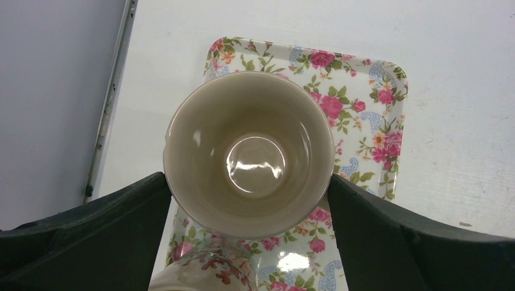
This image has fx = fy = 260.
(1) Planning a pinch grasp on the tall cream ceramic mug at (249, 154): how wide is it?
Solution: 8.1 cm
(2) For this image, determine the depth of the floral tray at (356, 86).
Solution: 28.6 cm
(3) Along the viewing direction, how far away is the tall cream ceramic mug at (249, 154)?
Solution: 15.5 cm
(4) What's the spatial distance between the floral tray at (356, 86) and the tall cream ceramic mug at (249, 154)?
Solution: 18.8 cm
